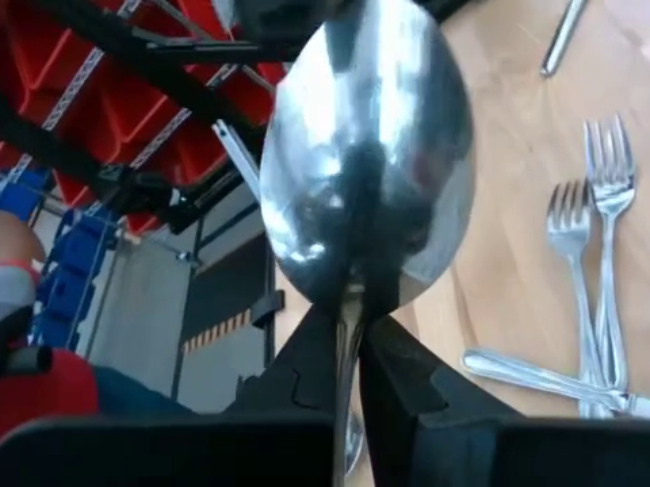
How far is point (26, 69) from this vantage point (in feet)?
4.97

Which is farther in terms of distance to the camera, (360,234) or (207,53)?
(207,53)

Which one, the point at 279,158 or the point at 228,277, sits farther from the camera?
the point at 228,277

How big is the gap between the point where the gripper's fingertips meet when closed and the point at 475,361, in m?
0.26

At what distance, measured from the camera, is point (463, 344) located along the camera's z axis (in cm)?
34.9

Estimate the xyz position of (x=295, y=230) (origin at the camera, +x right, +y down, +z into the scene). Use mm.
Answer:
(-6, -2, 82)

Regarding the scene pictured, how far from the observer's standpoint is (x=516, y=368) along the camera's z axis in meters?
0.31

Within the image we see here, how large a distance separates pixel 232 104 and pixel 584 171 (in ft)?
1.51

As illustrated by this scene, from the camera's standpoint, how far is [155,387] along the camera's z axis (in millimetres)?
2334

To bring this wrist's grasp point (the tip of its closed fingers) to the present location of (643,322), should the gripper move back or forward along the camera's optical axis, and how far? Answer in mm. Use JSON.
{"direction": "forward", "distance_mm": 167}

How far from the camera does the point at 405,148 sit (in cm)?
7.4

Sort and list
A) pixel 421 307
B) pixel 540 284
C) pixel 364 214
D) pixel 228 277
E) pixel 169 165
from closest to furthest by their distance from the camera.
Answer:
pixel 364 214
pixel 540 284
pixel 421 307
pixel 169 165
pixel 228 277

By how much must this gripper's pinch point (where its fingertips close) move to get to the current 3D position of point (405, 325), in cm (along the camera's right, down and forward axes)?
(6.6, 5.4, 28.4)

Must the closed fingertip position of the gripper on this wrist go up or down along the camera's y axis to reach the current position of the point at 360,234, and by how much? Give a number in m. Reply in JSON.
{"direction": "up", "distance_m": 0.021}

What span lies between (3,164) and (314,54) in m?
2.27

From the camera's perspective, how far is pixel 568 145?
1.183 ft

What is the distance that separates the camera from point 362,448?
1.220ft

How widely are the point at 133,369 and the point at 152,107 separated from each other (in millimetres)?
1702

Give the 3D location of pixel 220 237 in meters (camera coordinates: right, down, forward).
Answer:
(-0.619, -0.035, 2.549)

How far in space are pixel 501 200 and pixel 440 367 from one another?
33.8 centimetres

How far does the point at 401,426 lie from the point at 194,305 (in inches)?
98.44

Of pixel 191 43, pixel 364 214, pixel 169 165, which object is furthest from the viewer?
pixel 169 165

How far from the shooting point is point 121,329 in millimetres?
2995

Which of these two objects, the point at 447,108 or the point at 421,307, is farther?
the point at 421,307

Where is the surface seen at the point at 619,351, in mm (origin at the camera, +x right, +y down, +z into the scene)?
(181, 66, 276)

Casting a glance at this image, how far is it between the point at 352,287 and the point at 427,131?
0.100 ft

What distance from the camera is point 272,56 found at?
553mm
